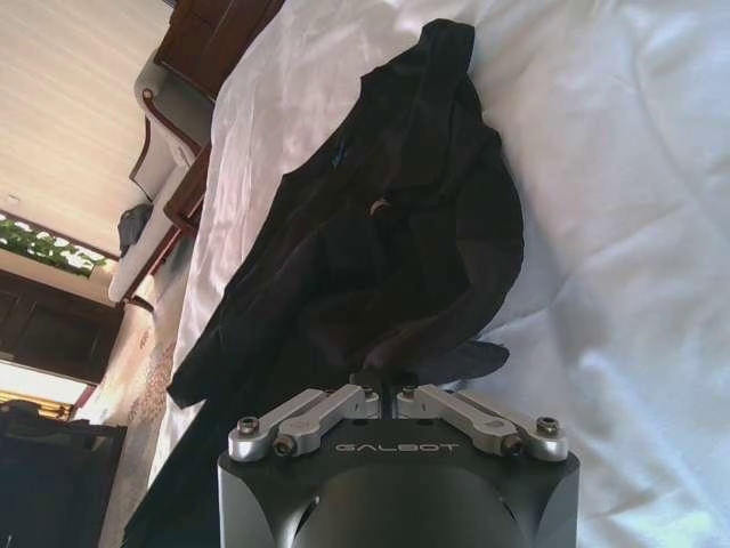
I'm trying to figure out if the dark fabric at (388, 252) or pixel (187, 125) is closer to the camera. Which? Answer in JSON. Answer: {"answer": "dark fabric at (388, 252)"}
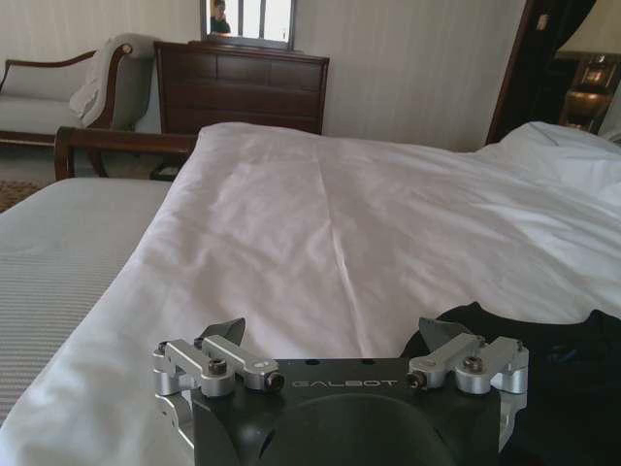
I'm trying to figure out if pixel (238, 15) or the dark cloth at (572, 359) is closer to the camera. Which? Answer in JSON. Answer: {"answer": "dark cloth at (572, 359)"}
